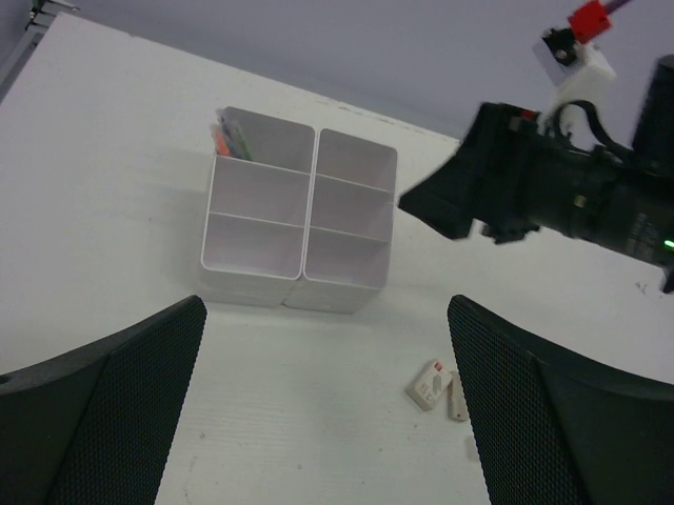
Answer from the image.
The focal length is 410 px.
> How much jaw opening does the small white eraser at (x=434, y=379) require?
(A) 32 millimeters (B) 19 millimeters
A
